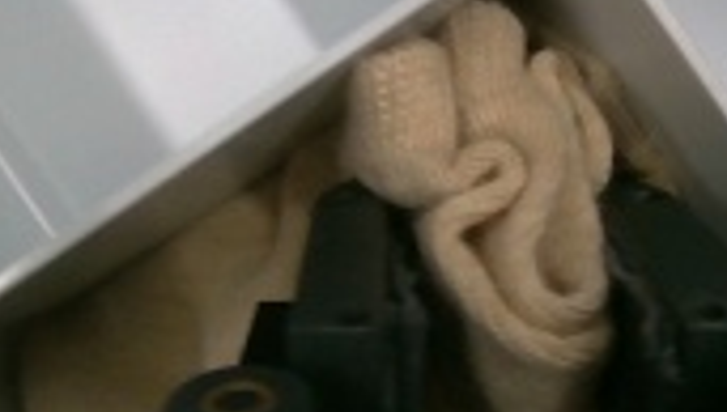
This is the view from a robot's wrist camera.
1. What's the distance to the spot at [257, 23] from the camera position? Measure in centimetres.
13.5 centimetres
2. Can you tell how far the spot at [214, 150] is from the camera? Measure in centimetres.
8.6 centimetres
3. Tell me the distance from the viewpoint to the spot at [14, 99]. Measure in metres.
0.135 metres
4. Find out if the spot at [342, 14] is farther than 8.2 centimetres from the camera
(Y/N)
Y
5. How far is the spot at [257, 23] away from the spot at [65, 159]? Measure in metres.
0.034 metres
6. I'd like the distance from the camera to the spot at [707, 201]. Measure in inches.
3.4 inches
